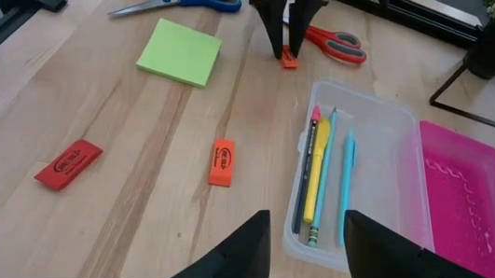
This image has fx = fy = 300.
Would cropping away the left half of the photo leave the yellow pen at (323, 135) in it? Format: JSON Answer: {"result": "yes"}
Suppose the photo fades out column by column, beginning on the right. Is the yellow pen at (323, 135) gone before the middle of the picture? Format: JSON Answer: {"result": "yes"}
